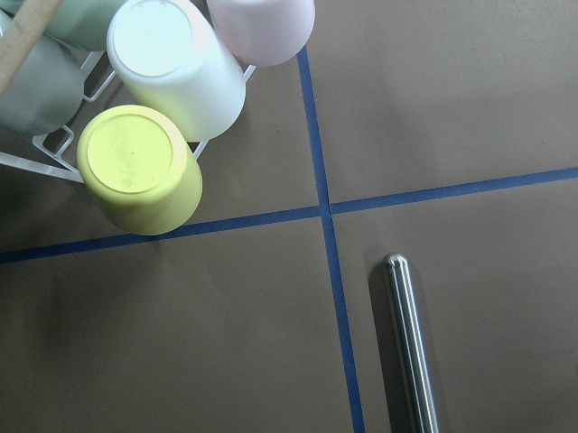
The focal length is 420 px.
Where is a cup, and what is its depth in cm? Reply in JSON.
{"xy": [139, 170], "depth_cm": 22.5}
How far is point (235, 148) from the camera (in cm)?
38.2
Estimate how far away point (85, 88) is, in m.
0.383
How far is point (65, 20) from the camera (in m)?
0.276
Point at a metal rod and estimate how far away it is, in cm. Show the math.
Position in the image: (398, 272)
Edges: (400, 345), (422, 341)
Size in pixels = √((422 − 400)² + (345 − 341)²) = 22 px
True size ≈ 1.9 cm
Distance from the camera = focal length × true size ÷ size in pixels = 420 × 1.9 ÷ 22 = 36.3 cm
